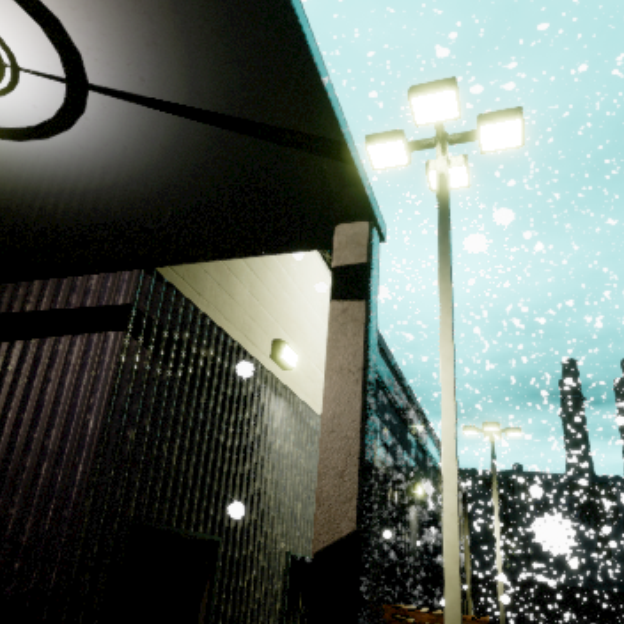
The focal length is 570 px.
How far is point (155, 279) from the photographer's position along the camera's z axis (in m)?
4.70

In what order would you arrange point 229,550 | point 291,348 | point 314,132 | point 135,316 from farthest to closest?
point 291,348, point 229,550, point 135,316, point 314,132

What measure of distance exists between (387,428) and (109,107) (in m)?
12.3

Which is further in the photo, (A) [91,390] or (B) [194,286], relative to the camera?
(B) [194,286]

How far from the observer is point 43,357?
4.42 metres

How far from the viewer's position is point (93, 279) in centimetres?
461

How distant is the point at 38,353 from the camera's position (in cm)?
445

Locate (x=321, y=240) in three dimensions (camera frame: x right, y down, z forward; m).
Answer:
(0.05, -0.50, 3.89)

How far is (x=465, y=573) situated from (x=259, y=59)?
30641mm

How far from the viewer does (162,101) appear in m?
2.78

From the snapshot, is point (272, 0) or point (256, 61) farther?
point (256, 61)

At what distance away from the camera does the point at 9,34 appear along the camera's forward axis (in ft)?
7.99

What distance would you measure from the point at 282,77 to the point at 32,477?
327cm

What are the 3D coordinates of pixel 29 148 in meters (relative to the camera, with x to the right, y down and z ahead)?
(-1.67, -0.97, 3.16)

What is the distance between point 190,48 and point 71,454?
2.90 m

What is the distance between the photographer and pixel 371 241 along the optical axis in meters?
3.60

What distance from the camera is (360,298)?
343 centimetres

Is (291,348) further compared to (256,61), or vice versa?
(291,348)

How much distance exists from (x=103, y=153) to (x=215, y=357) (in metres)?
2.85

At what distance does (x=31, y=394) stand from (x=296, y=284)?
443 centimetres

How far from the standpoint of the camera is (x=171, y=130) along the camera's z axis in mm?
2968

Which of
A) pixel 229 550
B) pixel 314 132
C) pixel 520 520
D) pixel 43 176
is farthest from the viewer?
pixel 520 520

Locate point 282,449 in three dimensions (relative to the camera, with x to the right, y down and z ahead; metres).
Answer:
(-0.40, 1.73, 7.23)
